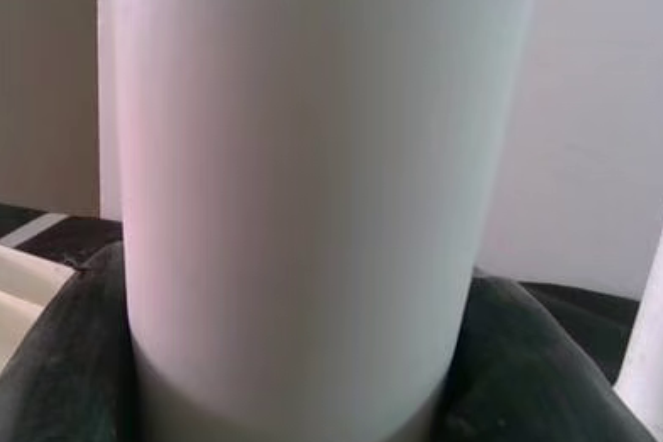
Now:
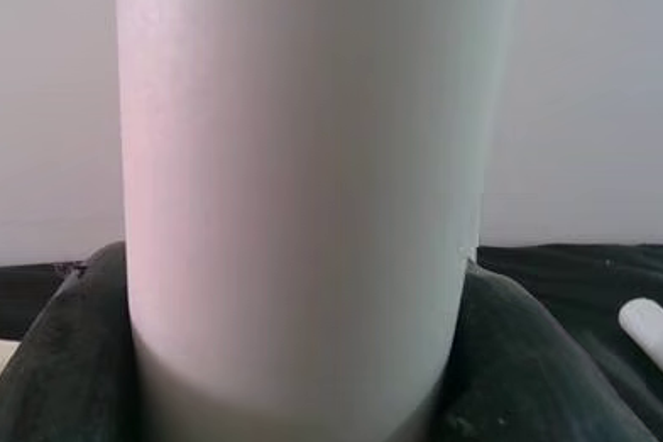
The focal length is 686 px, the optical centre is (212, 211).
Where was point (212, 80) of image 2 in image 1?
moved
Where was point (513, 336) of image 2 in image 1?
on the gripper
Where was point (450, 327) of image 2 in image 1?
on the gripper
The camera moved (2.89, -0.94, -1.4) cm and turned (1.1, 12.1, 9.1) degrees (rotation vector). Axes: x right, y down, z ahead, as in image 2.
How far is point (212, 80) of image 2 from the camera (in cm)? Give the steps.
Match in image 1: it moved, so can't triangulate
Depth by eye: about 5.6 cm
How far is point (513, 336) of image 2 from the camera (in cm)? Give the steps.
Match in image 1: it moves with the camera, so can't triangulate
Depth by eye: about 6.6 cm
